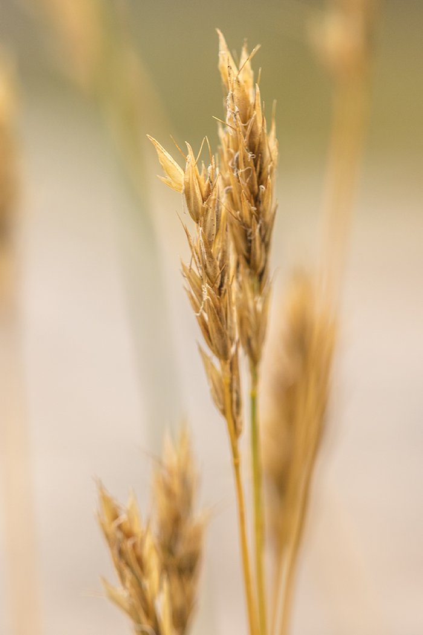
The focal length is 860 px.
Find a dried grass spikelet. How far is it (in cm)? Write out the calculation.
Position in the image: (248, 193)
Edge pixels: (245, 43), (255, 363)
Size in pixels = sqrt((255 - 245)**2 + (363 - 43)**2) = 320 px
True size ~ 3.4 cm
Distance from the camera = focal length * true size / size in pixels = 860 * 3.4 / 320 = 9.1 cm
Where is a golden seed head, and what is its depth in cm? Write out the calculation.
Position in the image: (297, 399)
Edge pixels: (278, 548), (308, 277)
Size in pixels = sqrt((308 - 278)**2 + (548 - 277)**2) = 273 px
True size ~ 4.5 cm
Distance from the camera = focal length * true size / size in pixels = 860 * 4.5 / 273 = 14.2 cm
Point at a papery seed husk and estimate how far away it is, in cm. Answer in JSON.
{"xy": [217, 332], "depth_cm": 9.1}
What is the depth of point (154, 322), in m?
0.181
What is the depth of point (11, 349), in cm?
19.3
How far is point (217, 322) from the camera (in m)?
0.091
